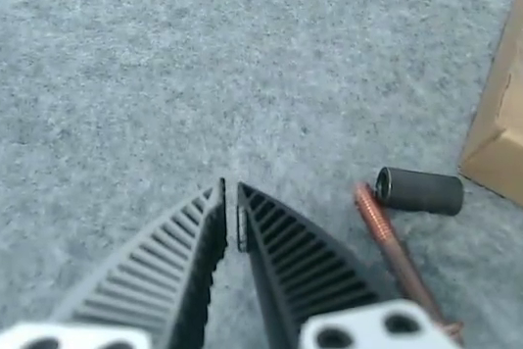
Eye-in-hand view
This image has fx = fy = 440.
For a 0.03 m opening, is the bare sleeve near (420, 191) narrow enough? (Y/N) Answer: Y.
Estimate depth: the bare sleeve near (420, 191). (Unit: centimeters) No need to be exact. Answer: Roughly 19 cm.
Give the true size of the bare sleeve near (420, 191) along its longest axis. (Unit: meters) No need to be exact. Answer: Roughly 0.04 m.
